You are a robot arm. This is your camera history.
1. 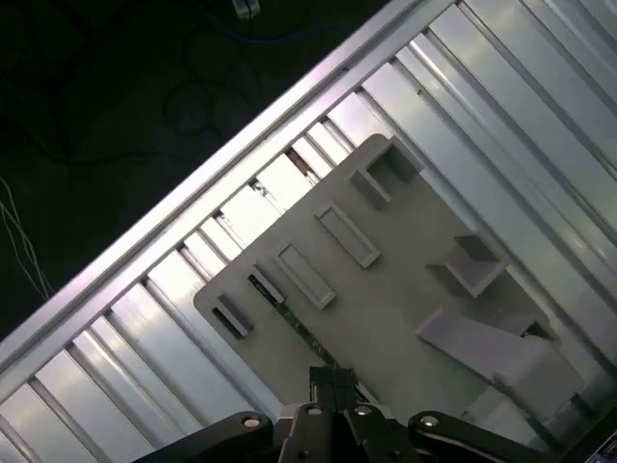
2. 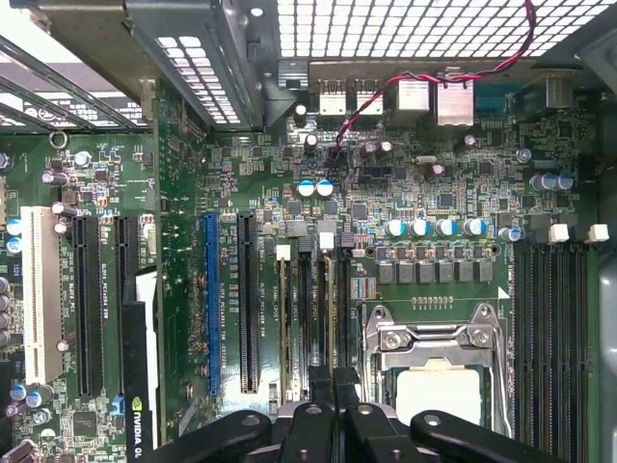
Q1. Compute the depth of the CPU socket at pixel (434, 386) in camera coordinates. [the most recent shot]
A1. roughly 0.194 metres

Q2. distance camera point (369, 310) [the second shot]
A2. roughly 0.199 metres

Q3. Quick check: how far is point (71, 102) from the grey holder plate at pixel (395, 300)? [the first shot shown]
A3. roughly 1.231 metres

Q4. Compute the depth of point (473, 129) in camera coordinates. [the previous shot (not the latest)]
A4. roughly 0.327 metres

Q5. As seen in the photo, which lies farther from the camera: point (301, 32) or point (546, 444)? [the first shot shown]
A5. point (301, 32)

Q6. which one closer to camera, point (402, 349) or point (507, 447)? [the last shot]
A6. point (507, 447)

